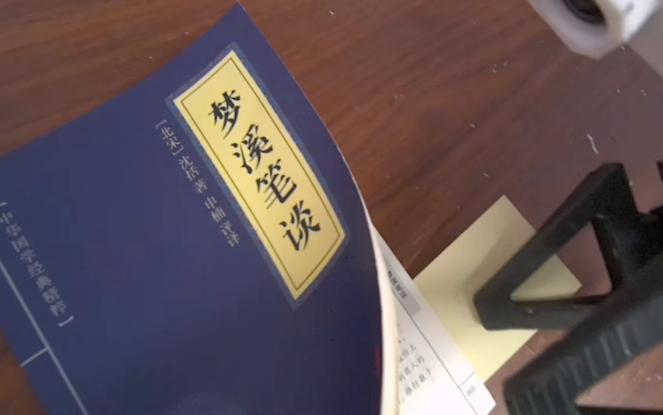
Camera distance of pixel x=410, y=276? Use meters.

About 0.172 meters from the camera.

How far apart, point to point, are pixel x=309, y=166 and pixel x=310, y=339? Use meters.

About 0.069 meters.

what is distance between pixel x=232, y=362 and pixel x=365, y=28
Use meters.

Approximately 0.167 meters.

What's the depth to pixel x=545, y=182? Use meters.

0.198 meters from the camera.

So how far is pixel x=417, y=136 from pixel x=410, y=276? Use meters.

Roughly 0.068 meters.

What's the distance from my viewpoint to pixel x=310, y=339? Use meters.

The depth is 0.156 meters.

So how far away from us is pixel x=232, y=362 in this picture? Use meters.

0.153 meters or so.

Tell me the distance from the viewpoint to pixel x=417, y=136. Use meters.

Estimated at 0.197 meters.

